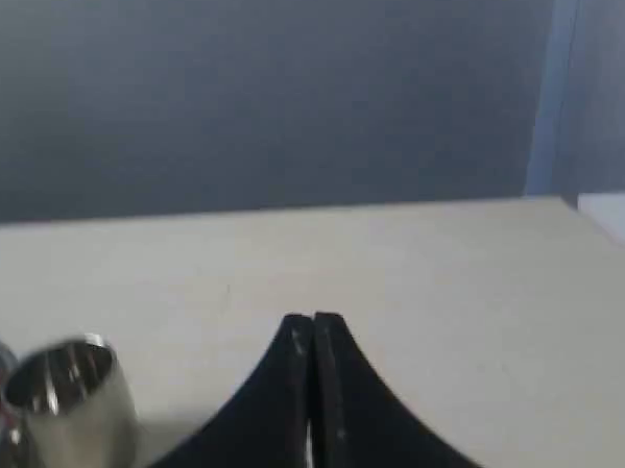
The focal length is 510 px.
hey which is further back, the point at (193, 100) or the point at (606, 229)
the point at (193, 100)
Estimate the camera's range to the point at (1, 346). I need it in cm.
about 40.9 cm
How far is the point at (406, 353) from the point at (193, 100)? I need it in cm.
about 55.1 cm
